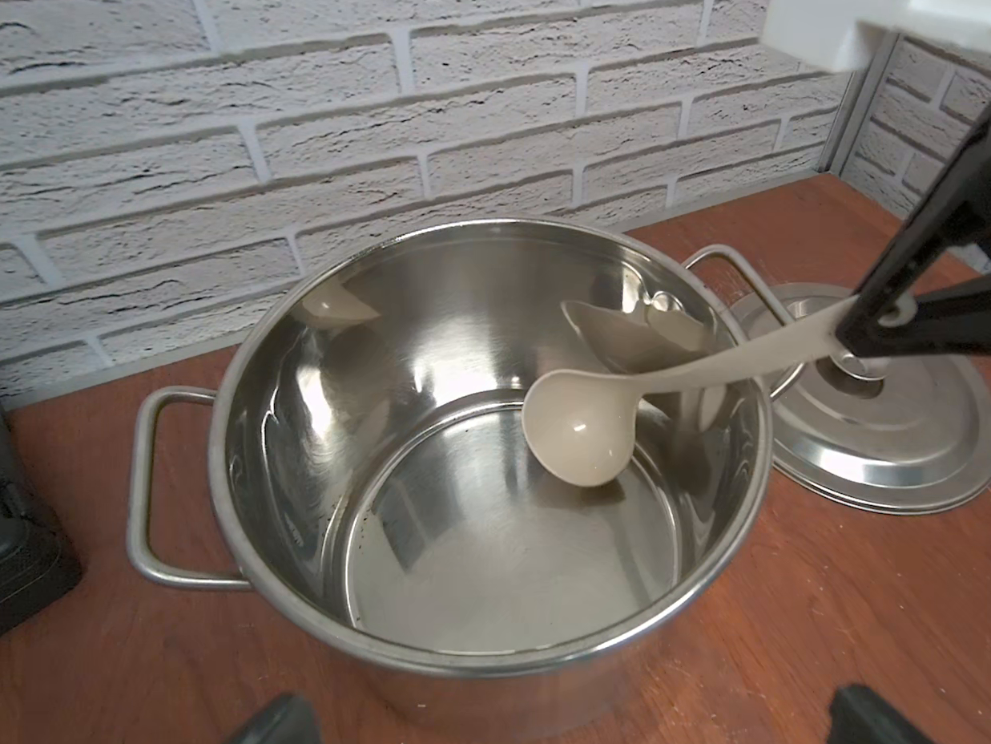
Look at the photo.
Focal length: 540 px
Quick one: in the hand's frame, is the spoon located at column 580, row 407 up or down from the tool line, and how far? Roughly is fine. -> 3 inches down.
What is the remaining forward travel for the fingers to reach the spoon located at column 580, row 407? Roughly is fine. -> About 10 inches.
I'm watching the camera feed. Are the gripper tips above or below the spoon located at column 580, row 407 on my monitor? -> Below.
